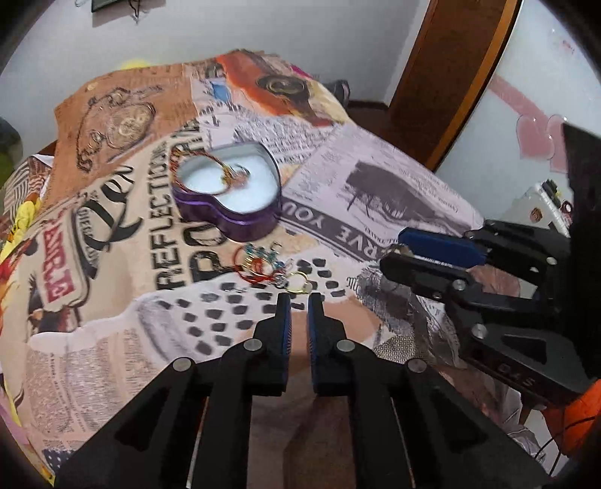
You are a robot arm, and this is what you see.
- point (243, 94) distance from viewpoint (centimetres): 48.9
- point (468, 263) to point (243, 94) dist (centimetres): 59.6
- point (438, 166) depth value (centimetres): 107.7
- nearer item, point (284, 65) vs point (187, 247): point (187, 247)
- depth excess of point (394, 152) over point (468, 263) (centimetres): 19.6
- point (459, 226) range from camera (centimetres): 23.3
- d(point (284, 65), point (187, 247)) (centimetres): 69.7
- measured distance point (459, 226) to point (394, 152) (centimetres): 14.9
